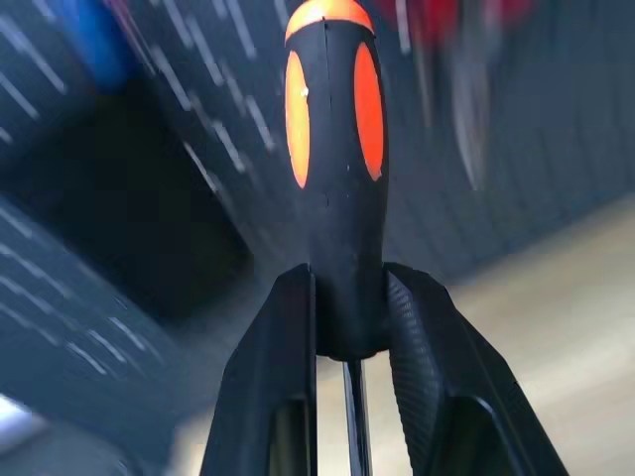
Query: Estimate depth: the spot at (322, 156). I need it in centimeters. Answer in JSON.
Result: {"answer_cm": 8.5}
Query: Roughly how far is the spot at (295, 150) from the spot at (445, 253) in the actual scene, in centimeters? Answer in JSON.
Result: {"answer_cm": 24.0}
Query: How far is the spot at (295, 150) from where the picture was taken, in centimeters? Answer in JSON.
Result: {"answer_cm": 9.2}
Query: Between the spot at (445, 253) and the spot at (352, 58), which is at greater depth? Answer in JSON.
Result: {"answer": "spot at (445, 253)"}
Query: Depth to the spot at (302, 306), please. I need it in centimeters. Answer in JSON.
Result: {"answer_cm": 7.4}
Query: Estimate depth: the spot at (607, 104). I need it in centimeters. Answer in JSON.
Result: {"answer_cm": 24.4}
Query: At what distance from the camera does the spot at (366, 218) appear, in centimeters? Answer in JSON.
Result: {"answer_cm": 8.5}
